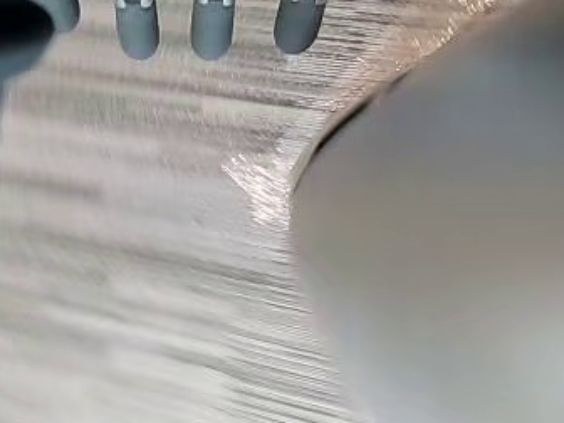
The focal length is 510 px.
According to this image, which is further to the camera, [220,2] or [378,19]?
[378,19]

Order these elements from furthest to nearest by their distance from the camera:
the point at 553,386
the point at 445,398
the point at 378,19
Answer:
the point at 378,19
the point at 445,398
the point at 553,386

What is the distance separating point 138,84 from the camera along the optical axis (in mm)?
622

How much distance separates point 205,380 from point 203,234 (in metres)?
0.204

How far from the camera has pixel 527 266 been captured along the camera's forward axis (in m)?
0.120

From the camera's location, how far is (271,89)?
0.611m

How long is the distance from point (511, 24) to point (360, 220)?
0.227ft

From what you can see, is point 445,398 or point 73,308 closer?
point 445,398

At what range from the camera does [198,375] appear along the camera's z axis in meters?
0.703

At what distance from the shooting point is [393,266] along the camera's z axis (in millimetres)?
157

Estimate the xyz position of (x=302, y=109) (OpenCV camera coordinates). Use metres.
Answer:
(0.024, -0.122, 0.616)

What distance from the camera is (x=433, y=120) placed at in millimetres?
149

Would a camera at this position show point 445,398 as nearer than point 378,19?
Yes

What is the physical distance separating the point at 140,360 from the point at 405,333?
0.627 m

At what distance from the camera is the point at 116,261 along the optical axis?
68.5 centimetres

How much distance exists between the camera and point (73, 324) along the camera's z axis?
706 mm

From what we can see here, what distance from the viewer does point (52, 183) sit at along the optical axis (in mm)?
663

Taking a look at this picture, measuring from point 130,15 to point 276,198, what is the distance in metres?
0.505

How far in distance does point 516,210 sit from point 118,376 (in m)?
0.697

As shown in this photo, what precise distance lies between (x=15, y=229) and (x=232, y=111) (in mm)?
363

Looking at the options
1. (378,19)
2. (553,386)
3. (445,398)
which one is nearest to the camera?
(553,386)

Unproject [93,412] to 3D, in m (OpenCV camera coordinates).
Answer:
(-0.275, 0.294, 0.727)

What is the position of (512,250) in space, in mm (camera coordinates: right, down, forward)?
(48, 8, 122)
